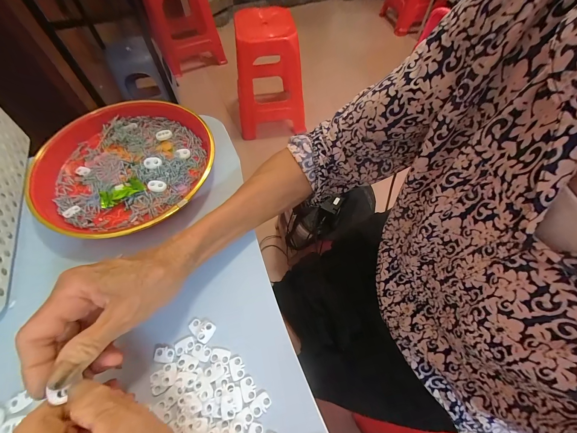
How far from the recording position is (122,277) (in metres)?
0.196

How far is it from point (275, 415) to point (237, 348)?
0.205 feet

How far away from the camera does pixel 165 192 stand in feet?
1.059

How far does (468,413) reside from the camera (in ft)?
0.958

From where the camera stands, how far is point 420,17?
1.908 m

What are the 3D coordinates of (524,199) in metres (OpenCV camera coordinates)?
(0.167, -0.012, 0.178)

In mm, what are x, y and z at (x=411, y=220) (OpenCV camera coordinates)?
(156, 5, 320)

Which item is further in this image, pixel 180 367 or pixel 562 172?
pixel 180 367

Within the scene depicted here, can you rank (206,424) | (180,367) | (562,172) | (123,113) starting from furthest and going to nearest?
(123,113), (180,367), (206,424), (562,172)

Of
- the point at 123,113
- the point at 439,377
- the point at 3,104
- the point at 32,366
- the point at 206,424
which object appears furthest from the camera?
the point at 3,104

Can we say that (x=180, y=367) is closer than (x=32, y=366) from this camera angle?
No

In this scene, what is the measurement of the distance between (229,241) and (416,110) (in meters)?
0.222

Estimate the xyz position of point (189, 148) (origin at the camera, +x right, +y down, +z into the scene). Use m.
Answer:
(-0.142, -0.098, 0.361)

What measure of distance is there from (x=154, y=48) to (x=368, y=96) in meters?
1.879

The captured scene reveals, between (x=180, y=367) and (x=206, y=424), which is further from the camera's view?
(x=180, y=367)

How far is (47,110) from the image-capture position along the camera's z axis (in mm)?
1424

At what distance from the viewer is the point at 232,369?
0.758ft

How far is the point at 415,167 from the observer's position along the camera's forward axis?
270 millimetres

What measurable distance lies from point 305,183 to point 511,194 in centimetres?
18.9

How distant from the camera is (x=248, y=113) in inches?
53.58

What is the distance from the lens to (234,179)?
0.342 meters

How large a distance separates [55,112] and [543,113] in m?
2.055

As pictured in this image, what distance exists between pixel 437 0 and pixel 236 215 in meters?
2.379
